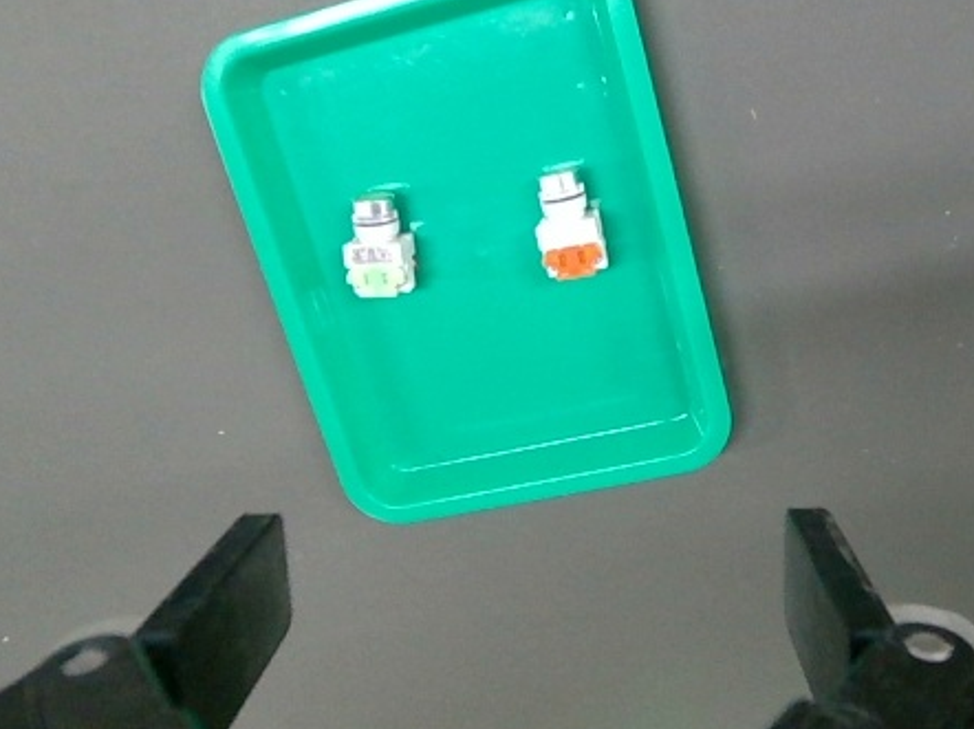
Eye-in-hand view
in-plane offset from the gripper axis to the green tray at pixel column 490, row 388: 6.0 cm left and 7.1 cm down.
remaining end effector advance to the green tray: 40.8 cm.
